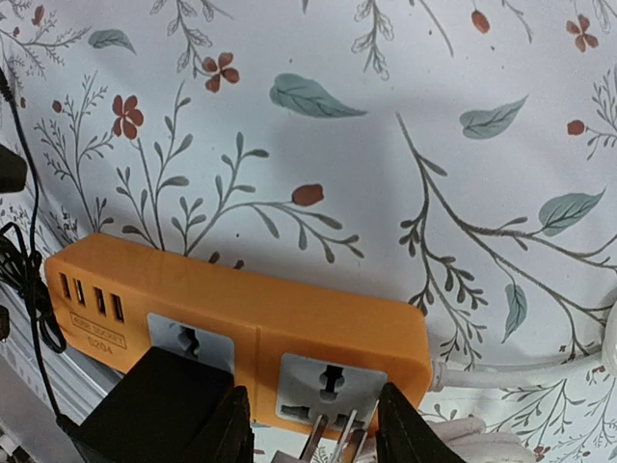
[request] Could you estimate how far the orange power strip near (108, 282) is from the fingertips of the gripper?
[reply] Distance is 8.2 centimeters.
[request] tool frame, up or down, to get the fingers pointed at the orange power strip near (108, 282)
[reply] Move up.
